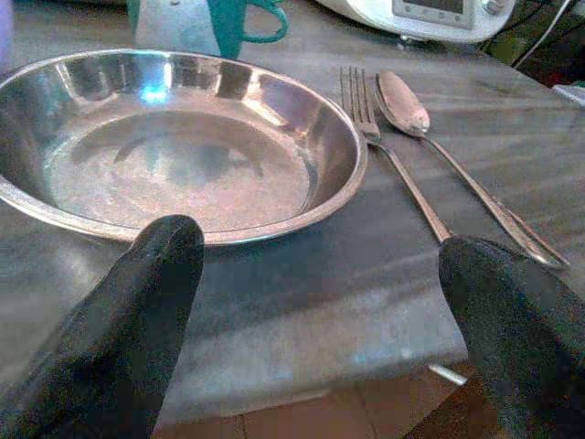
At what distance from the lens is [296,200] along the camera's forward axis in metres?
0.180

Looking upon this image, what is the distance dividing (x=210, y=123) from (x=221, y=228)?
8.3 centimetres

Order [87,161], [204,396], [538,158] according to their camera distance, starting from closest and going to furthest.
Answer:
1. [204,396]
2. [87,161]
3. [538,158]

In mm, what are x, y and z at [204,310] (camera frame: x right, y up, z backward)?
(-32, -33, -126)

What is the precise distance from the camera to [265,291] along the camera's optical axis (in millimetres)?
138

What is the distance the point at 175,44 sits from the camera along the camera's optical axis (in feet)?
0.764

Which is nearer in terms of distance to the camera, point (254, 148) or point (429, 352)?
point (429, 352)

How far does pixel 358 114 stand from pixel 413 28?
0.885ft

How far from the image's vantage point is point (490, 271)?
7.9 cm

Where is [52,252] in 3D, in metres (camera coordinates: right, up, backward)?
(-0.087, -0.013, -0.130)

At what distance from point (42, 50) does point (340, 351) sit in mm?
275

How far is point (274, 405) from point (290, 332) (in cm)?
2.4

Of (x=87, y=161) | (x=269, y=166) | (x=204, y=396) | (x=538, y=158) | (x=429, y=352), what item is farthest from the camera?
(x=538, y=158)

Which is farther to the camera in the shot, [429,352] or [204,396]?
[429,352]

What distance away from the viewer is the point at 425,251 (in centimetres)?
17.6

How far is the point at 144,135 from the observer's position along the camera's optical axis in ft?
0.624

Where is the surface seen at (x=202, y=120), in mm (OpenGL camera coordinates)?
(-55, 55, -212)

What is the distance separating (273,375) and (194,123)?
0.482 feet

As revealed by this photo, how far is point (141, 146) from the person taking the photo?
184 mm

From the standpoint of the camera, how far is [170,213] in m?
0.157

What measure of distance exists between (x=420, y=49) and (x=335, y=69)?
0.206 m

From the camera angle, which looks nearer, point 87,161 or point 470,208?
point 87,161

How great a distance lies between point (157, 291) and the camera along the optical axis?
2.79 inches
